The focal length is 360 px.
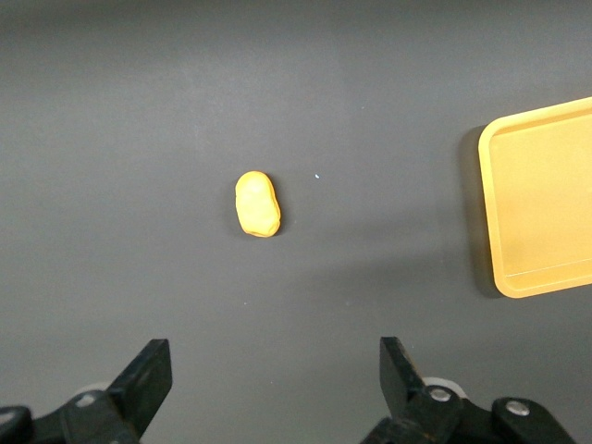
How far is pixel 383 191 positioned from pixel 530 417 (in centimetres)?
44.5

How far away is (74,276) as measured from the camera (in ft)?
1.806

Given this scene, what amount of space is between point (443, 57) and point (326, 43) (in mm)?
161

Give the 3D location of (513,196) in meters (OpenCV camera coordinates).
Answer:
(0.313, -0.043, 0.519)

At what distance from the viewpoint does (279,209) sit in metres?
0.528

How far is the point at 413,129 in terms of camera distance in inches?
19.83

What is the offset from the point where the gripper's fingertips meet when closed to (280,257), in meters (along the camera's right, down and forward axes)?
(-0.017, -0.015, 0.379)

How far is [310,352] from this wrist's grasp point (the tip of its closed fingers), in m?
0.434

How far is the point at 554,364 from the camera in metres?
0.574

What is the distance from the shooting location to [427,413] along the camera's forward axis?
0.096 metres

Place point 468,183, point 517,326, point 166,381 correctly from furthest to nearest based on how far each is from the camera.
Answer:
point 517,326 → point 468,183 → point 166,381

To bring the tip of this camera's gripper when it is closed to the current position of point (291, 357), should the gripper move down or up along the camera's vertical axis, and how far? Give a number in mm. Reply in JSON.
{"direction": "down", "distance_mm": 149}

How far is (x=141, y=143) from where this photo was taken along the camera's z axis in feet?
1.674

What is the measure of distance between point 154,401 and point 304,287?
16.60 inches

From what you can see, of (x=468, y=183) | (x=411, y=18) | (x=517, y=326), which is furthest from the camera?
(x=517, y=326)

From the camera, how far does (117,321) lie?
0.565m

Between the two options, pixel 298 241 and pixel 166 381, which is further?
pixel 298 241

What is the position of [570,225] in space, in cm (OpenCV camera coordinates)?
(40.3, -0.1, 52.7)

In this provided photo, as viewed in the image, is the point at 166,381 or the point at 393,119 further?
the point at 393,119

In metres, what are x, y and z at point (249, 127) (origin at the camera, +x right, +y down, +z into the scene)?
(-0.070, -0.139, 0.505)

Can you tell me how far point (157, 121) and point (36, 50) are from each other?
185 mm

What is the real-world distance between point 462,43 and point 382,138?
162mm

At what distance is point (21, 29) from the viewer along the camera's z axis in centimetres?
48.2

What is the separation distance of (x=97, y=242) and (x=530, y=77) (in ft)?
2.186

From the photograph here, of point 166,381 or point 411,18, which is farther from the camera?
point 411,18

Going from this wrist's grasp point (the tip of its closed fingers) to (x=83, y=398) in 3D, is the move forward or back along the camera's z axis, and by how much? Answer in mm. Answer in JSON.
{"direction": "back", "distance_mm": 59}

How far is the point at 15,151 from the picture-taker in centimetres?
51.3
